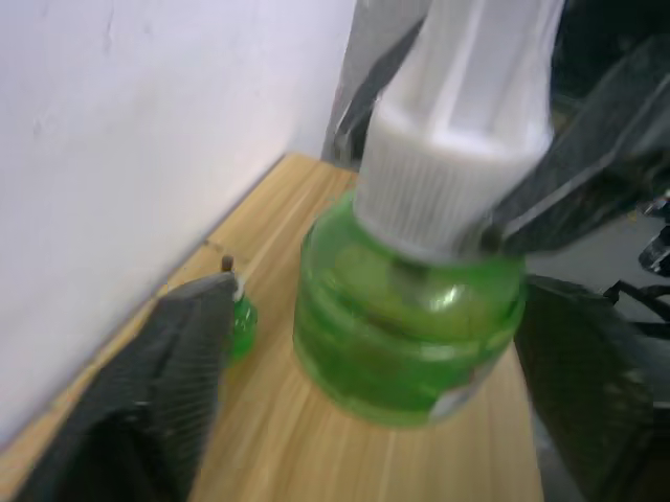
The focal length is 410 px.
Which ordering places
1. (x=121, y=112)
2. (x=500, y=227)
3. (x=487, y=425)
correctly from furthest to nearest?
1. (x=487, y=425)
2. (x=121, y=112)
3. (x=500, y=227)

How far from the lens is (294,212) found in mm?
453

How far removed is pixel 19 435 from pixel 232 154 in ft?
0.866

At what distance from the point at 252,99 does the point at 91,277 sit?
0.220 metres

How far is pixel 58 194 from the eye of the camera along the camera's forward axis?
20.2 centimetres

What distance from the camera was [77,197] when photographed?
0.215m

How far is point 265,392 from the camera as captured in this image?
0.922ft

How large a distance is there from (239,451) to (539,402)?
21.5cm

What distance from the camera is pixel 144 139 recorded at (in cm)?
25.3

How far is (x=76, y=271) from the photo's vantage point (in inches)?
9.24

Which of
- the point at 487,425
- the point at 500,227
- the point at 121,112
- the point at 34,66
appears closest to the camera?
the point at 500,227

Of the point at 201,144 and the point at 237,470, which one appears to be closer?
the point at 237,470

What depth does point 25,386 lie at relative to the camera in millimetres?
225

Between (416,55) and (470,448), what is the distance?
292 mm

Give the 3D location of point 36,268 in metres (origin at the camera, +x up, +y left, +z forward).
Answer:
(-0.009, 0.150, 0.204)

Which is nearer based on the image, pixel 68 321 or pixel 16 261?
pixel 16 261

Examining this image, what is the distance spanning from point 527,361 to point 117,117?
232mm

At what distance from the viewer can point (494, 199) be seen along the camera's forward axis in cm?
6.4

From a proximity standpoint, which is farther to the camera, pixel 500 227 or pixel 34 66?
pixel 34 66

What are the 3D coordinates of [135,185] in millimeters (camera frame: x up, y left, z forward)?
(41, 126, 260)

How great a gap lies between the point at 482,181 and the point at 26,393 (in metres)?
0.271

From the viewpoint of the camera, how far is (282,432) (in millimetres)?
262

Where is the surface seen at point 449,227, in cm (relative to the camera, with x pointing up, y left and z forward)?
(0.4, -1.8, 6.6)
